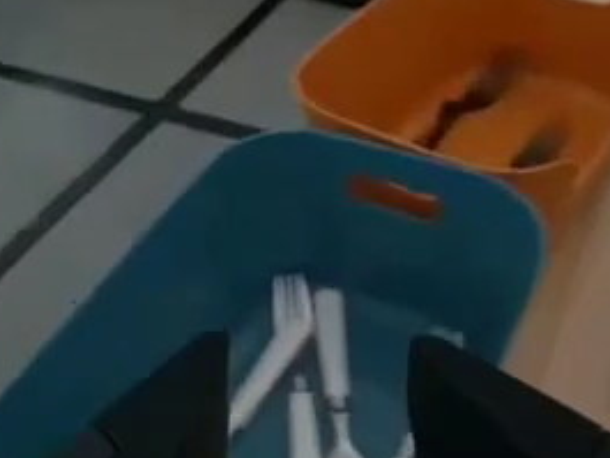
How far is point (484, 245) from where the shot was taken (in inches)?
16.02

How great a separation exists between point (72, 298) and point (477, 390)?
66.51 inches

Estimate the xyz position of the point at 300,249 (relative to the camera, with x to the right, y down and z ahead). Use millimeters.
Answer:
(-4, 14, 482)

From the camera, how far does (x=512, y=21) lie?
0.636 m

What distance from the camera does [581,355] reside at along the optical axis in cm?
45.1

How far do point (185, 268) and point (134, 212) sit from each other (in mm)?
1507

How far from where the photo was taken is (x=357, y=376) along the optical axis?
450mm

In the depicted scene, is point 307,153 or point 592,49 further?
point 592,49

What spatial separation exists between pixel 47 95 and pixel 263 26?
2.460 feet

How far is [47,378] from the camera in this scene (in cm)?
33.4

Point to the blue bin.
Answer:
(146, 307)

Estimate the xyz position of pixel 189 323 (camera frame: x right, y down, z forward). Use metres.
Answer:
(-0.067, 0.055, 0.428)

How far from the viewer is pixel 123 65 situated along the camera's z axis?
7.879ft

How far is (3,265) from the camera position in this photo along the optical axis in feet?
5.793

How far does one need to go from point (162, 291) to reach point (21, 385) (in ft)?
0.324

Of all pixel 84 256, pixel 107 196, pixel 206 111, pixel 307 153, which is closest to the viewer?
pixel 307 153

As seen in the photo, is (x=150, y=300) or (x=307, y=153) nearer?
(x=150, y=300)

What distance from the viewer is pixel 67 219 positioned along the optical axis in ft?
6.136
